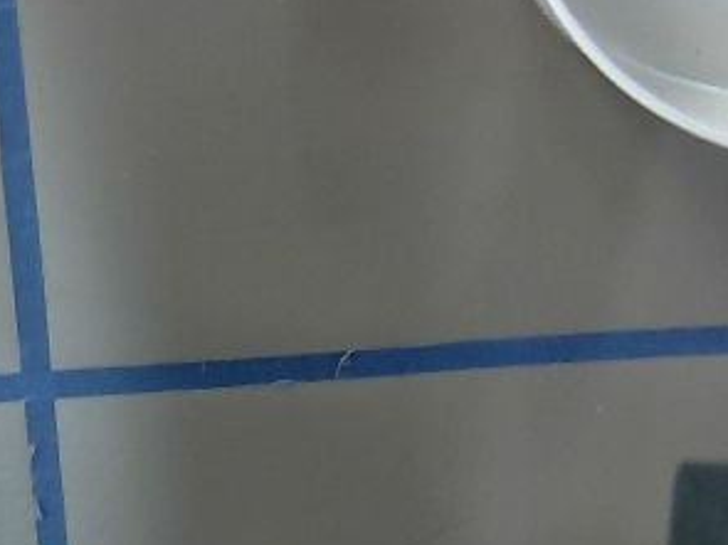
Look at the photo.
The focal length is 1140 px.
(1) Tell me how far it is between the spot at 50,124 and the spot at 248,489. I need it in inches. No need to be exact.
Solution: 5in
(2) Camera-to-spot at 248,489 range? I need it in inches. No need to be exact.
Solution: 14in
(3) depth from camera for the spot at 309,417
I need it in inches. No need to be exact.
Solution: 14in
